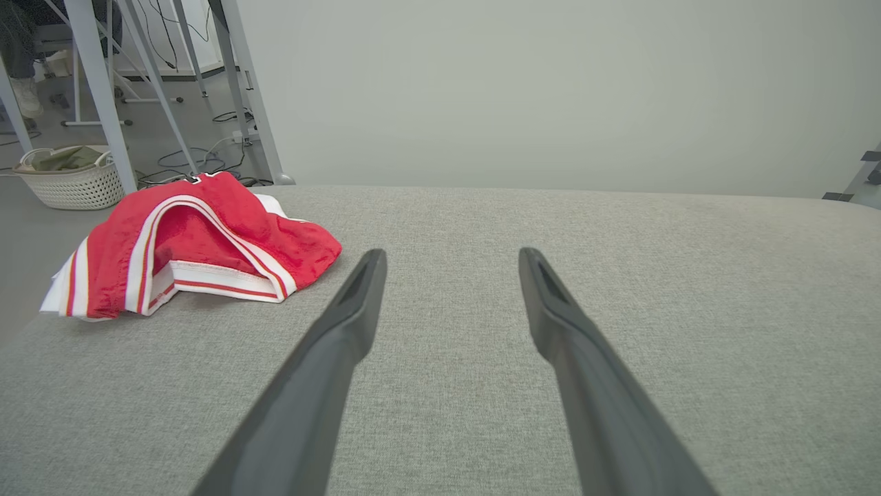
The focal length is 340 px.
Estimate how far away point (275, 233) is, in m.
0.293
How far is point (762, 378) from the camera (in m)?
0.223
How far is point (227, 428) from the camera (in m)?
0.199
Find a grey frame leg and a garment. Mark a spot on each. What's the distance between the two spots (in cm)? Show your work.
Grey frame leg: pixel (182, 18), depth ≈ 191.7 cm
Garment: pixel (200, 236), depth ≈ 26.3 cm
Difference across the image ≈ 186.7 cm
Depth difference = 191.7 - 26.3 = 165.4 cm
Straight-line distance = sqrt(difference across the image^2 + depth difference^2) = sqrt(186.7^2 + 165.4^2) = 249.4 cm
